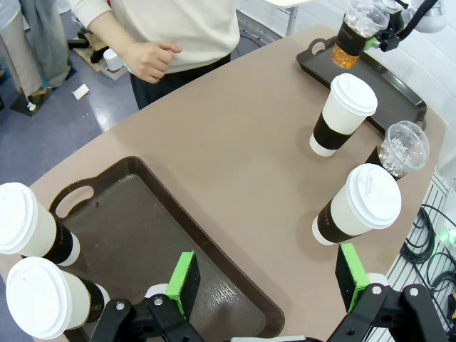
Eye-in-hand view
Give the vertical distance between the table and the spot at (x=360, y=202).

16 centimetres

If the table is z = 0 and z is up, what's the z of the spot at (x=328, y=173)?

0 centimetres

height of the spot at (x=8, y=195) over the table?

18 centimetres

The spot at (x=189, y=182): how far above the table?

0 centimetres

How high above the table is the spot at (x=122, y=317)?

32 centimetres

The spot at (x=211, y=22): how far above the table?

9 centimetres

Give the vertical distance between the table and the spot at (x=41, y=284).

17 centimetres

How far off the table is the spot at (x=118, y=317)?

32 centimetres

